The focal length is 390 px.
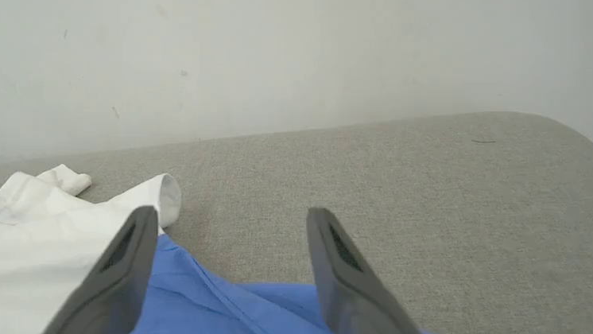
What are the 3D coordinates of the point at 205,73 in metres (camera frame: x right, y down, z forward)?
(-0.130, -0.132, 0.545)

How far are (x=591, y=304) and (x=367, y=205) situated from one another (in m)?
0.149

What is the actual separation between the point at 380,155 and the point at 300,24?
0.219 metres

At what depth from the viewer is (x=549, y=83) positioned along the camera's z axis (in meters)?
0.582

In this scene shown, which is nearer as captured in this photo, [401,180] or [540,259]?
[540,259]

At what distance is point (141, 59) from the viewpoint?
52.8 cm

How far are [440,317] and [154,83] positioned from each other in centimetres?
47.2

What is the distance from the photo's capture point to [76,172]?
1.363 ft

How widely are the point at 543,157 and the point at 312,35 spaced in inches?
11.50

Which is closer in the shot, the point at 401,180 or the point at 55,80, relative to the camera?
the point at 401,180

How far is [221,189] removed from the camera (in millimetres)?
358

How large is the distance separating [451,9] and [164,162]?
0.397 metres

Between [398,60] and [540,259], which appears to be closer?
[540,259]

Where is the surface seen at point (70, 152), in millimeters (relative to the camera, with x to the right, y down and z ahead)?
(-381, -25, 611)

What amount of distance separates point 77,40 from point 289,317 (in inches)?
19.20

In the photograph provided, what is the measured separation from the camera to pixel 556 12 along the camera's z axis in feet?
1.723

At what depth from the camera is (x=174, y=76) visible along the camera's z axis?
1.790ft

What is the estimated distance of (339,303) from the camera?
0.282 ft

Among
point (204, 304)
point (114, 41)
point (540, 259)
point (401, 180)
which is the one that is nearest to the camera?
point (204, 304)

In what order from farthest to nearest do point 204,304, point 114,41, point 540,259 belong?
point 114,41, point 540,259, point 204,304

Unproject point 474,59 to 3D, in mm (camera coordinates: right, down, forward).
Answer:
(231, -142, 556)

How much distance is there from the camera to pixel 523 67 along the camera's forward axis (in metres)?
0.566

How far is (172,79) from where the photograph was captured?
1.799 ft
